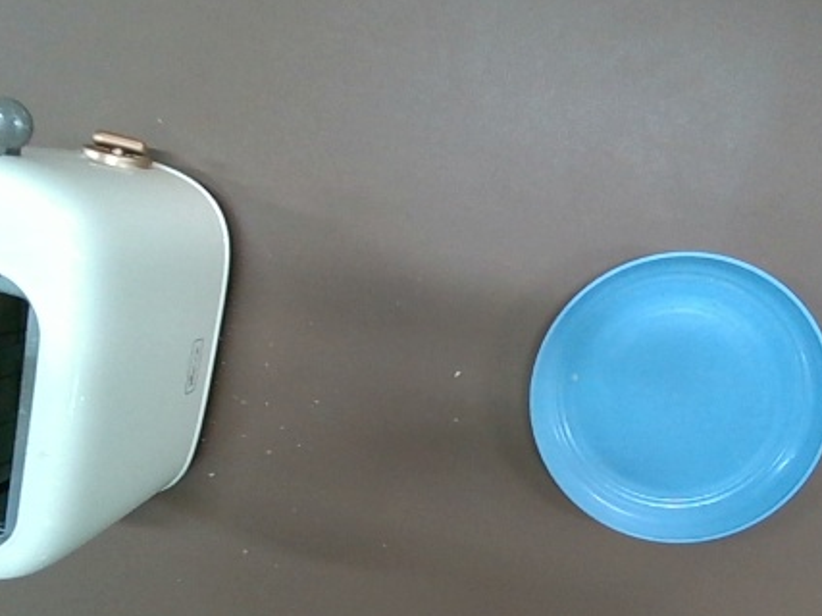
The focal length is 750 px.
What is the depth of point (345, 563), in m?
0.556
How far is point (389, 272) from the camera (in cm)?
50.6
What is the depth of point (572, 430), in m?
0.514
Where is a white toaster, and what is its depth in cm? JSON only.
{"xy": [89, 384], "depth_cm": 37.4}
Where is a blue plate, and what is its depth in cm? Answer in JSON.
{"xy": [682, 397], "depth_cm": 50.8}
